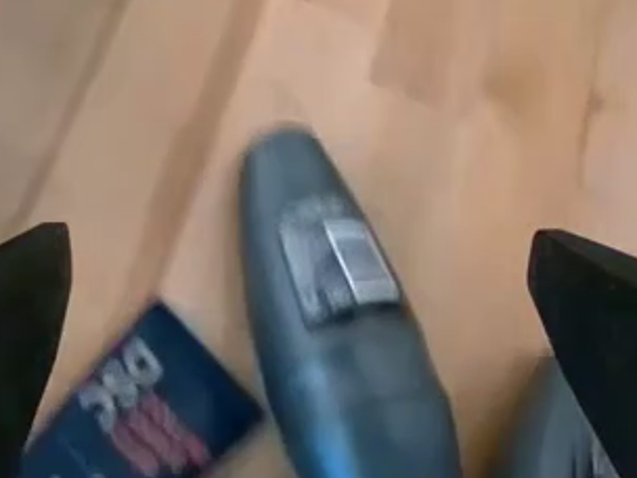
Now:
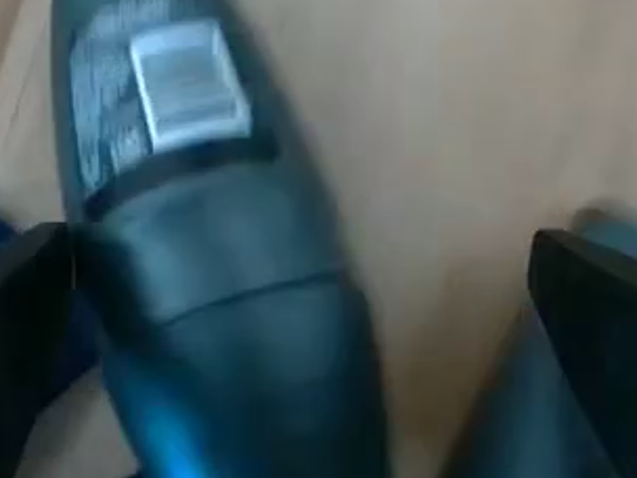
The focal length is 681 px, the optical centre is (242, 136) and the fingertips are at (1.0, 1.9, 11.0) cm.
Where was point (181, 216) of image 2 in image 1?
[365, 344]
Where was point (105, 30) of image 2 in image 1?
[305, 215]
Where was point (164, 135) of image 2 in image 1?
[359, 291]
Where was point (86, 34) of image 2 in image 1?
[292, 215]
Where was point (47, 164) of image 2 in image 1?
[217, 294]
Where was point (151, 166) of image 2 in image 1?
[355, 309]
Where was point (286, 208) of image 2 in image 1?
[416, 342]
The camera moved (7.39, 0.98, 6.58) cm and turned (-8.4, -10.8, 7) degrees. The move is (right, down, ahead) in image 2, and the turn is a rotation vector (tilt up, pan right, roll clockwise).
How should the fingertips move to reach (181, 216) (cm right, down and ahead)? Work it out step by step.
Same point in image 1: (365, 344)
Lens distortion: small
Corrected for the turn = (365, 344) rotated by (8.4, 10.8, -7) degrees = (517, 223)
Parallax in x = 517 − 181 = 336 px
Pixels from centre = 517 − 242 = 275 px
Depth = (focal length × move right − pixels from centre × move ahead) / parallax = (681 × 7.39 − 275 × 6.58) / 336 = (5032.59 − 1809.5) / 336 = 3223.09 / 336 = 9.6 cm
Right of the camera = (x − centre x) × depth / focal length = (181 − 242) × 9.6 / 681 = -0.9 cm
Down from the camera = (y − centre y) × depth / focal length = (216 − 136) × 9.6 / 681 = 1.1 cm
From the fingertips = (right, down, depth) − fingertips = (-0.9, 1.1, 9.6) − (1.0, 1.9, 11.0) = (-1.9, -0.8, -1.4) cm
Between the fingers? maybe
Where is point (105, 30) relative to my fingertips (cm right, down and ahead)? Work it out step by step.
Same point in image 1: (305, 215)
Lens distortion: small
Corrected for the turn = (305, 215) rotated by (8.4, 10.8, -7) degrees = (441, 99)
Parallax in x = 441 − 105 = 336 px
Pixels from centre = 441 − 242 = 199 px
Depth = (focal length × move right − pixels from centre × move ahead) / parallax = (681 × 7.39 − 199 × 6.58) / 336 = (5032.59 − 1309.42) / 336 = 3723.17 / 336 = 11.1 cm
Right of the camera = (x − centre x) × depth / focal length = (105 − 242) × 11.1 / 681 = -2.2 cm
Down from the camera = (y − centre y) × depth / focal length = (30 − 136) × 11.1 / 681 = -1.7 cm
From the fingertips = (right, down, depth) − fingertips = (-2.2, -1.7, 11.1) − (1.0, 1.9, 11.0) = (-3.2, -3.6, 0.1) cm
Between the fingers? no
